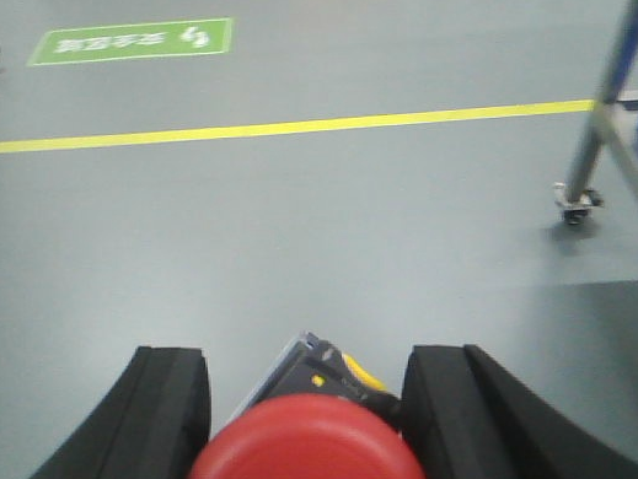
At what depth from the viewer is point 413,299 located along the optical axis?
4.695 ft

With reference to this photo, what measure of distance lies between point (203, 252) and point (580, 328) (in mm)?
916

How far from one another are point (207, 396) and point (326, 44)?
2.244m

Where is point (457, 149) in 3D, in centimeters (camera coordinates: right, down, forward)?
(40.8, -26.6, 178.9)

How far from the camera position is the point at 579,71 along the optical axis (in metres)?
2.014

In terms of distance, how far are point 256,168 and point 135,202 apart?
0.358 m

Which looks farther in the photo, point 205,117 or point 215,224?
point 205,117

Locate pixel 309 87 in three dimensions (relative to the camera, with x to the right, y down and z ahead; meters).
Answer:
(-0.033, -0.516, 2.051)

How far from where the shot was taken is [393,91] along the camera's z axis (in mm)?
2005

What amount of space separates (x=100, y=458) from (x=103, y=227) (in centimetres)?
167.2

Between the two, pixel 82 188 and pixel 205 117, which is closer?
pixel 82 188

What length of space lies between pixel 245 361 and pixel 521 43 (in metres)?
1.534

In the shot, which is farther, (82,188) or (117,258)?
(82,188)

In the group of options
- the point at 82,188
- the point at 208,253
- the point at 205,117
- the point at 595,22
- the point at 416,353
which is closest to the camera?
the point at 416,353

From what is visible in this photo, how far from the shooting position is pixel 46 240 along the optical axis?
164.2cm

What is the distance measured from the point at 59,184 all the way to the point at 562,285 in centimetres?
141.1

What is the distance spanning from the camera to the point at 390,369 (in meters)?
1.312

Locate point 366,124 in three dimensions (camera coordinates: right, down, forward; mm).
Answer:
(150, -360, 1893)

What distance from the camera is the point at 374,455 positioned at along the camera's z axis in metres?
0.089

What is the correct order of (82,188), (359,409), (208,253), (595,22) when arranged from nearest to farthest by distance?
(359,409), (208,253), (82,188), (595,22)

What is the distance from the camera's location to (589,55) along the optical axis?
81.60 inches

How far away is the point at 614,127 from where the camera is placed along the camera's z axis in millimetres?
1212

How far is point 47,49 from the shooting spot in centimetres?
234.5
